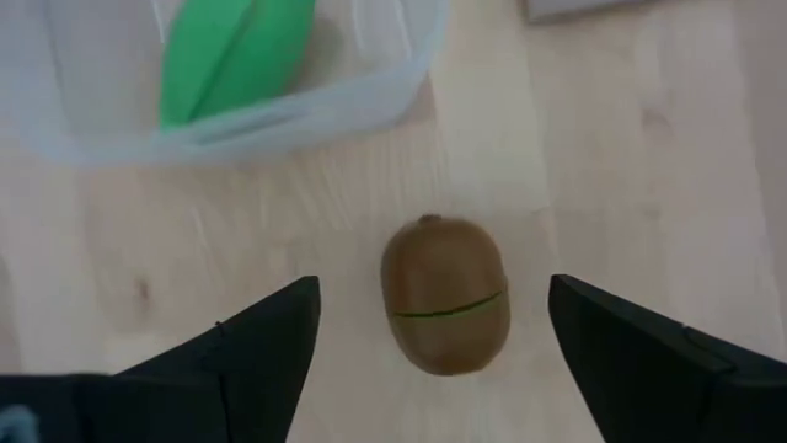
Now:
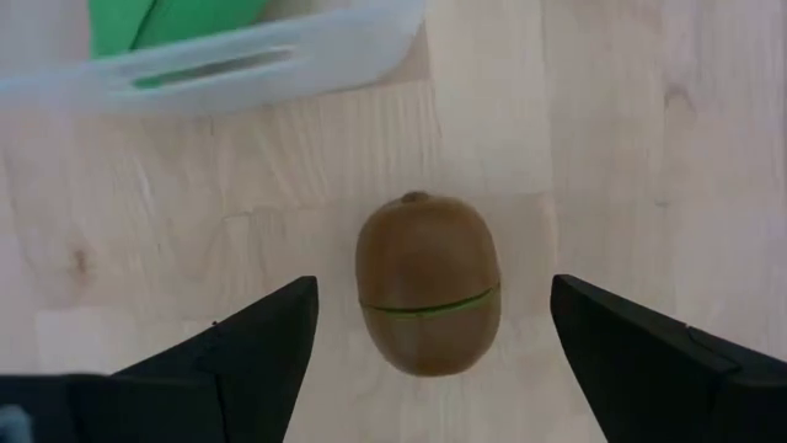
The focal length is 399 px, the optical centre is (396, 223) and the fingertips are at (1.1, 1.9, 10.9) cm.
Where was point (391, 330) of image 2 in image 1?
[414, 334]
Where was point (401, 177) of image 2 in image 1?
[416, 203]
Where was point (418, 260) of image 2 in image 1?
[434, 270]
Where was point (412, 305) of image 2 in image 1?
[430, 310]
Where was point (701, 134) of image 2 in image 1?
[679, 151]
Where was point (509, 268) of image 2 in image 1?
[516, 276]
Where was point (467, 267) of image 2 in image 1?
[477, 275]
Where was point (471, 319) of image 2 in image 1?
[483, 320]
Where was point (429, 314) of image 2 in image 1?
[445, 317]
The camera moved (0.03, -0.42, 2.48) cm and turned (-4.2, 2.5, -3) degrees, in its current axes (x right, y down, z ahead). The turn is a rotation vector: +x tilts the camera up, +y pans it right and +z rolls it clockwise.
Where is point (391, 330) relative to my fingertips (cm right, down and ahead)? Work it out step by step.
Same point in image 1: (414, 334)
Lens distortion: small
With the camera's turn undone = (414, 334) rotated by (4.2, -2.5, 3) degrees = (391, 303)
Shift in y = 303 − 330 = -27 px
Pixels from centre = 303 − 223 = 80 px
Depth = (focal length × move down − pixels from centre × move ahead) / shift = (399 × (-0.42) − 80 × 2.48) / (-27) = (-167.58 − 198.4) / (-27) = -365.98 / (-27) = 13.6 cm
Right of the camera = (x − centre x) × depth / focal length = (391 − 396) × 13.6 / 399 = -0.2 cm
Down from the camera = (y − centre y) × depth / focal length = (330 − 223) × 13.6 / 399 = 3.6 cm
Offset = (right, down, depth) − fingertips = (-0.2, 3.6, 13.6) − (1.1, 1.9, 10.9) = (-1.3, 1.7, 2.7) cm
Between the fingers? no
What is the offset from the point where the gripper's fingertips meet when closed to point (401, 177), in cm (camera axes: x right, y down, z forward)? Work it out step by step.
Same point in image 1: (416, 203)
Lens distortion: small
With the camera's turn undone = (416, 203) rotated by (4.2, -2.5, 3) degrees = (400, 174)
Shift in y = 174 − 177 = -3 px, too small to triangulate
Depth ≈ 16.5 cm
Right of the camera = (x − centre x) × depth / focal length = (401 − 396) × 16.5 / 399 = 0.2 cm
Down from the camera = (y − centre y) × depth / focal length = (177 − 223) × 16.5 / 399 = -1.9 cm
Offset = (right, down, depth) − fingertips = (0.2, -1.9, 16.5) − (1.1, 1.9, 10.9) = (-0.9, -3.8, 5.6) cm
Between the fingers? no
